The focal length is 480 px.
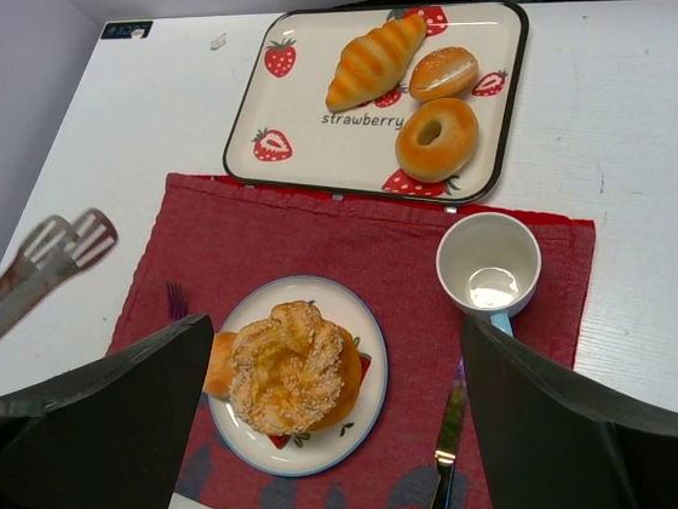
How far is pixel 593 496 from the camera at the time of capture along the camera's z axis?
69 mm

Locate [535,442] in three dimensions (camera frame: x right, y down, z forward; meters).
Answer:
(0.039, 0.038, 0.091)

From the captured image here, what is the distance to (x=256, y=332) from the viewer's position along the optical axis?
445mm

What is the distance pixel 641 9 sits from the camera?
50.9 cm

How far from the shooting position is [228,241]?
0.591 m

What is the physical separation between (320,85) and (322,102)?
28 millimetres

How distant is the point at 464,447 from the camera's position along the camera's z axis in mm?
424

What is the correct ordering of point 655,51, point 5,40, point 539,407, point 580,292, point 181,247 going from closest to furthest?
point 539,407 → point 580,292 → point 655,51 → point 181,247 → point 5,40

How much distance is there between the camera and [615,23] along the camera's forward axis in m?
0.514

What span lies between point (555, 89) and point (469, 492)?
42.5 cm

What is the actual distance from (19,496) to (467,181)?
49.9cm

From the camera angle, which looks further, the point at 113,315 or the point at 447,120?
the point at 113,315

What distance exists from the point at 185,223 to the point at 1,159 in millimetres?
384

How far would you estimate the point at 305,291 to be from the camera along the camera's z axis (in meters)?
0.529

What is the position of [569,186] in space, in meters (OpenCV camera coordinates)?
(0.235, -0.070, 0.476)

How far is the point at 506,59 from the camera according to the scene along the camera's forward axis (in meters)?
0.542

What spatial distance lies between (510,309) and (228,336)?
0.294 m

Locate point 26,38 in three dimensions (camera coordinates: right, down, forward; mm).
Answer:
(-501, -345, 783)

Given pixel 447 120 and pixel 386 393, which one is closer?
pixel 386 393

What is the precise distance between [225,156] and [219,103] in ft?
0.344

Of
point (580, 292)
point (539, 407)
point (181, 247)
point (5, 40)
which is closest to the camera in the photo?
point (539, 407)

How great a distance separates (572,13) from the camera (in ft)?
1.758

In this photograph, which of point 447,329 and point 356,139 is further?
point 356,139
